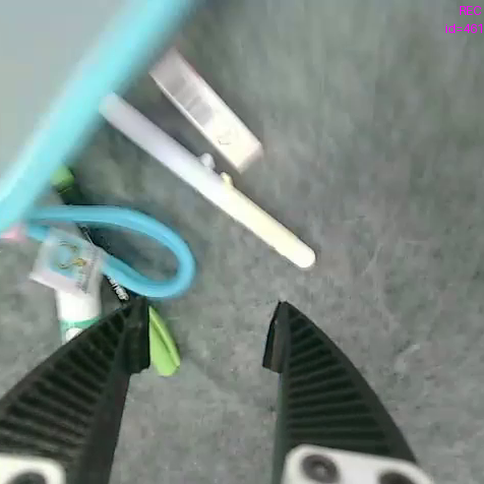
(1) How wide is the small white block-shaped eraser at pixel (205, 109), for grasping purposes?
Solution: About 1.8 cm across.
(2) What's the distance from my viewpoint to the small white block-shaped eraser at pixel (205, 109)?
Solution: Roughly 22.4 cm from the viewpoint.
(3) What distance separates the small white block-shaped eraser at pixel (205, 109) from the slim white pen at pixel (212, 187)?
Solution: Roughly 3.8 cm.
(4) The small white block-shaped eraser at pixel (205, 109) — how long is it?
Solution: It's about 6.6 cm long.
